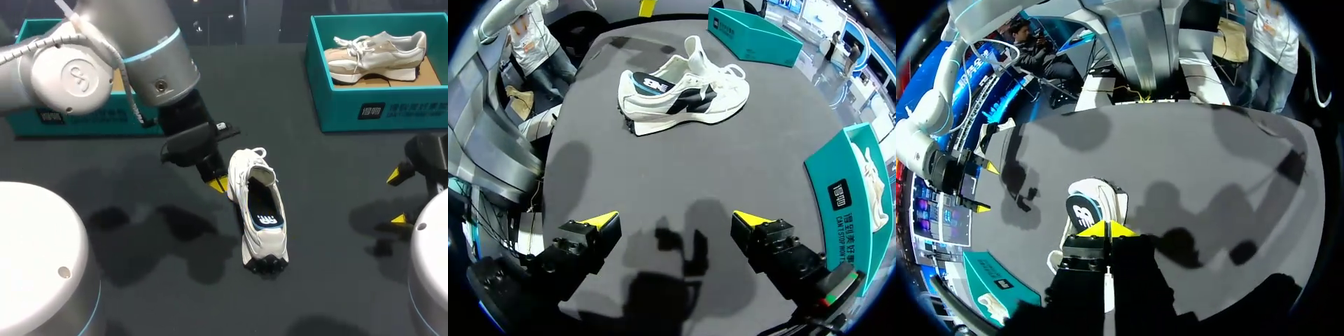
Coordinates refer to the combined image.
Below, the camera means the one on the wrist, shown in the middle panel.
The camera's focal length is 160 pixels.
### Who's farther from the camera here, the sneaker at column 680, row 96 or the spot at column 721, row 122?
the spot at column 721, row 122

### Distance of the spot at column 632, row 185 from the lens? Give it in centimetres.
27.3 cm

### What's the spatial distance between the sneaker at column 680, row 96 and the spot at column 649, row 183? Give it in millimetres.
159 mm

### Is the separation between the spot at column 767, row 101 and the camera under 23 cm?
no

